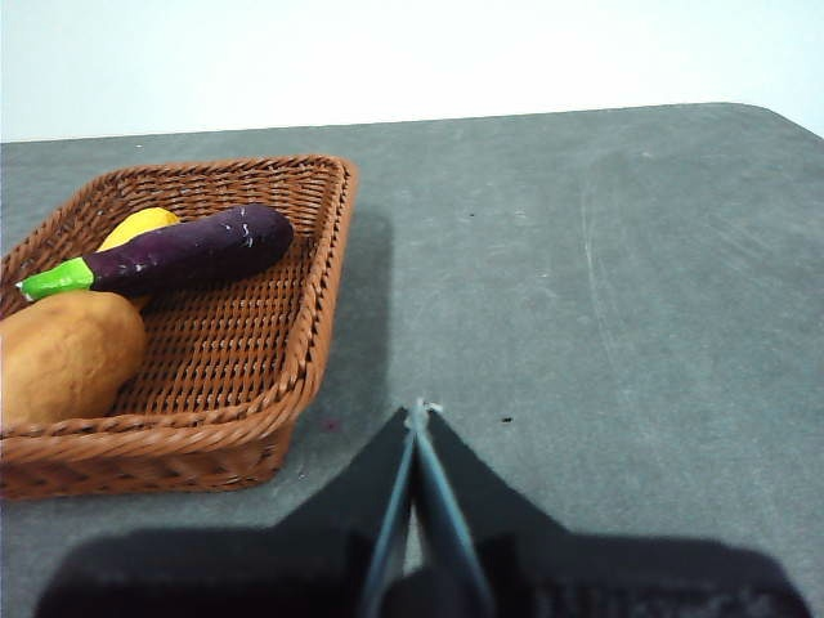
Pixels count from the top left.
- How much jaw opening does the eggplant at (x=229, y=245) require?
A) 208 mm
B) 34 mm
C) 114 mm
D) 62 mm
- B
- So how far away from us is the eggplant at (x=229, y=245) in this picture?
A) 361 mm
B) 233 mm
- A
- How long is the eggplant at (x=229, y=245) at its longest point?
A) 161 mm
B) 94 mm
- A
